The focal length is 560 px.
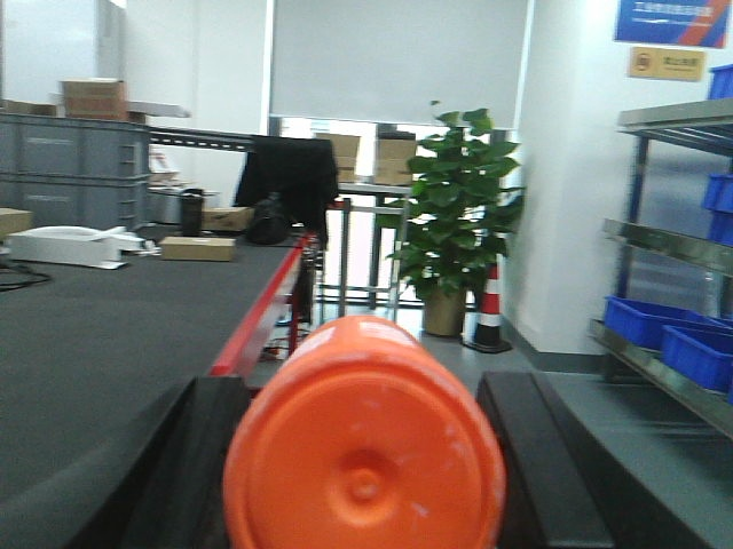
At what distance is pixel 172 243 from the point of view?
154.9cm

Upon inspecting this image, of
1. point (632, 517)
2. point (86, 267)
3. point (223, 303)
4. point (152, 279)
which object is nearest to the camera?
point (632, 517)

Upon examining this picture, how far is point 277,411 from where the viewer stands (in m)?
0.090

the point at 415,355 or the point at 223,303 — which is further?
the point at 223,303

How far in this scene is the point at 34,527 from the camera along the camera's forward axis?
0.068 metres

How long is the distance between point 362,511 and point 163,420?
3.7 cm

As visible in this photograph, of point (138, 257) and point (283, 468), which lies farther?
point (138, 257)

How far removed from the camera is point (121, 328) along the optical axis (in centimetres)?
107.2

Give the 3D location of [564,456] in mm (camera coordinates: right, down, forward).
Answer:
(32, 32, 88)

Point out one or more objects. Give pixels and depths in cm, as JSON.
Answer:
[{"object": "cylindrical capacitor", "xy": [364, 459], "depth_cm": 8.9}]

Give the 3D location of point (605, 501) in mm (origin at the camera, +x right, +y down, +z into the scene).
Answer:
(35, 35, 80)

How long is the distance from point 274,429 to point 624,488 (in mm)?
52

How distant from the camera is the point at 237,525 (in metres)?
0.088

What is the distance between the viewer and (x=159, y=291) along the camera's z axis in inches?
49.82

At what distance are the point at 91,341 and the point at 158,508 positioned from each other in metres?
1.011

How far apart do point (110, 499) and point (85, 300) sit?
128.3 centimetres

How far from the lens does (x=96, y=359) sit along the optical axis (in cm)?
90.5

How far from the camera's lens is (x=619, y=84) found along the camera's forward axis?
3633mm
